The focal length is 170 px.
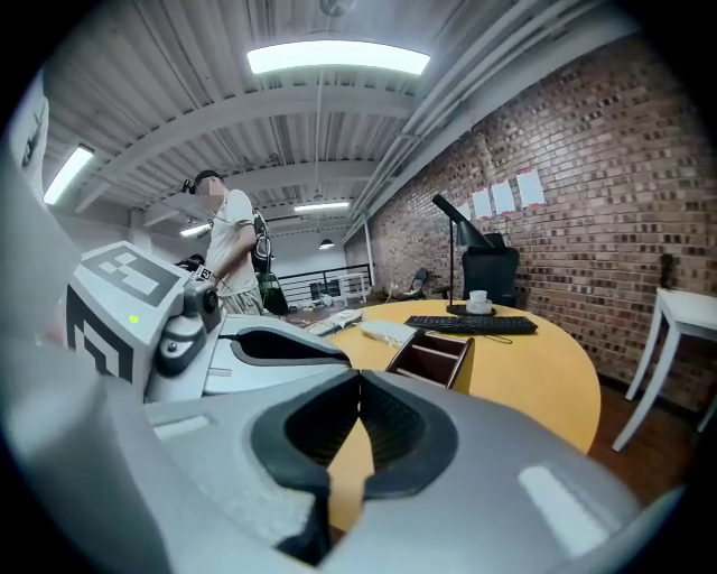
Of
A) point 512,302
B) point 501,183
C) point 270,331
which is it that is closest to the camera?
point 270,331

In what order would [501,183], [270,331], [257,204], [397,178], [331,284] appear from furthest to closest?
[331,284] > [257,204] > [397,178] > [501,183] > [270,331]

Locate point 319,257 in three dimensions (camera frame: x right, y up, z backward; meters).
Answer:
(-1.236, 0.909, -5.008)

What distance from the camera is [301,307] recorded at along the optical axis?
454.6cm

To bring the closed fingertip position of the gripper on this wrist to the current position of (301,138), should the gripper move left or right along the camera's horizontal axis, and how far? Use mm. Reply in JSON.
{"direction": "left", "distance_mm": 867}

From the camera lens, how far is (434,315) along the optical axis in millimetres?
699

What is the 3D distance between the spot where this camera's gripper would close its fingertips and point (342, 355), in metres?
0.042

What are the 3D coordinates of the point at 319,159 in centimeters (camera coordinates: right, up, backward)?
(-73.7, 230.9, -259.4)

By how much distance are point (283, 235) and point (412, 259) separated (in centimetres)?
377.1

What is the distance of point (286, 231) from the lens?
4.673 m

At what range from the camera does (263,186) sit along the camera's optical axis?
98.88 inches

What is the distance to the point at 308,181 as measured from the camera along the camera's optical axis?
2.687m

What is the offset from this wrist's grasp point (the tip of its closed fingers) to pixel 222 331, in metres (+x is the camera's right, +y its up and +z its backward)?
(-0.105, 0.017, -0.006)

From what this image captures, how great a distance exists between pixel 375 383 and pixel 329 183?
14.017 feet

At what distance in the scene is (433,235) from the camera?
242.8 centimetres

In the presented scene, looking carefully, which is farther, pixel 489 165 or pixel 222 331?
pixel 489 165

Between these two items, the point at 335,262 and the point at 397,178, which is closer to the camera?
the point at 397,178

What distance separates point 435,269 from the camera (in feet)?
8.251

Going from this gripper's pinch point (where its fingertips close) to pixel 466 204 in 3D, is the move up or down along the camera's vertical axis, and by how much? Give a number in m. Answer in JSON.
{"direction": "up", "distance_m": 1.024}

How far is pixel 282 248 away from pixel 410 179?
3900 mm

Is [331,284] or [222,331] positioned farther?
[331,284]

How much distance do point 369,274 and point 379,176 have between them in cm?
287.8

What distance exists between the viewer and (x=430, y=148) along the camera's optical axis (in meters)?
1.943

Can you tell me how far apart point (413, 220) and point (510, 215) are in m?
1.755

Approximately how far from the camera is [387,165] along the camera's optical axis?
253.2 cm

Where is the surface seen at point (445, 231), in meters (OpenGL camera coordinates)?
(1.181, 0.777, -2.152)

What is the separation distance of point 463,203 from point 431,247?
0.864 metres
